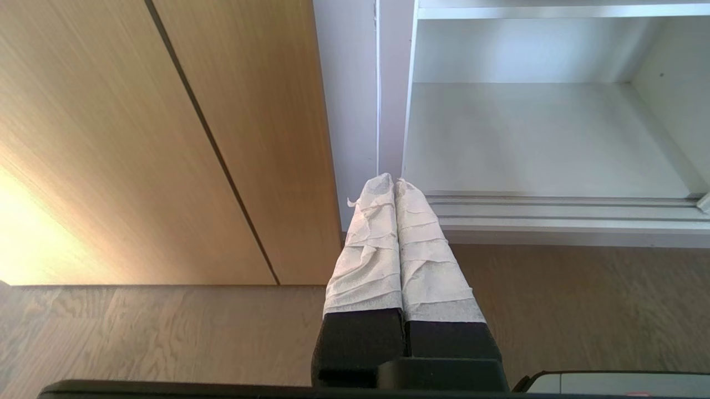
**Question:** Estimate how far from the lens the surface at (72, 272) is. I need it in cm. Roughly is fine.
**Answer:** 84 cm.

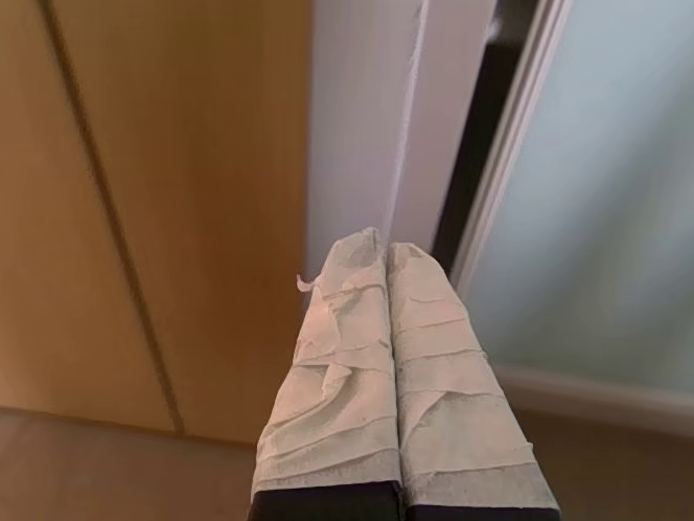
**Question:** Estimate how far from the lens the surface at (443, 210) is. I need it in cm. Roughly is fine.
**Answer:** 74 cm.

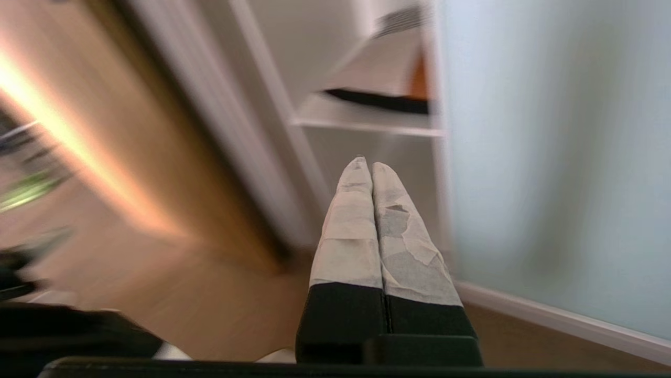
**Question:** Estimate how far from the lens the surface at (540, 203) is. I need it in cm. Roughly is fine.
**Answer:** 63 cm.

